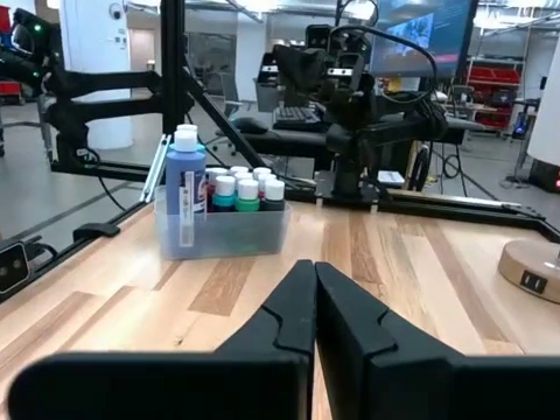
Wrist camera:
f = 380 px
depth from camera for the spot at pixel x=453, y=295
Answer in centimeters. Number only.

47.5

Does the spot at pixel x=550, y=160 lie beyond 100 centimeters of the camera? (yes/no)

no

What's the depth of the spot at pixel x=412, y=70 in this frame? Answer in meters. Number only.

1.161

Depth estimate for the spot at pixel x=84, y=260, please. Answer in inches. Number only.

19.0

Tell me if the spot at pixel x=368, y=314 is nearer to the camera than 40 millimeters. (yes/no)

no

